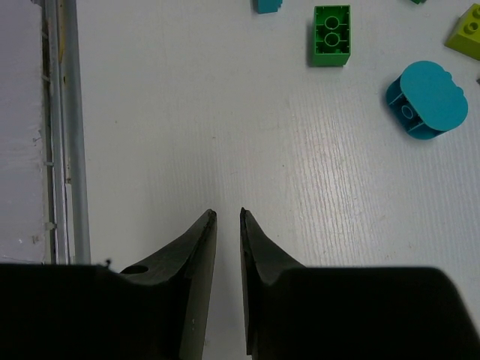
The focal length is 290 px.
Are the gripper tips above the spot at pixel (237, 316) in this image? yes
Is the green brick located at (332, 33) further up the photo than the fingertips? yes
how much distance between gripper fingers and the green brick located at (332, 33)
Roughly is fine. 21 centimeters
